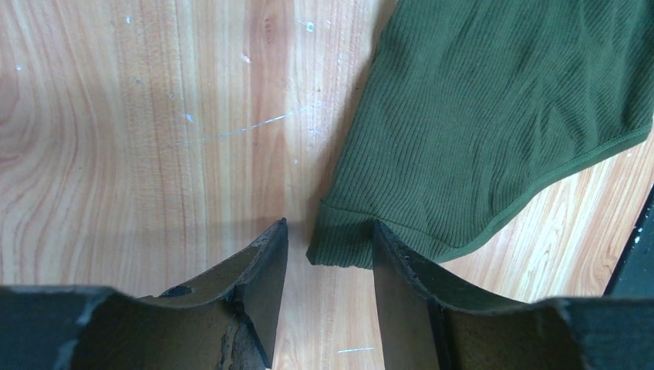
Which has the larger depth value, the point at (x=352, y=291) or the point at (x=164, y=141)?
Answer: The point at (x=352, y=291)
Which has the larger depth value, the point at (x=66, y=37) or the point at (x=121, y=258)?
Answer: The point at (x=121, y=258)
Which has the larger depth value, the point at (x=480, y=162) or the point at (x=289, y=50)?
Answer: The point at (x=480, y=162)
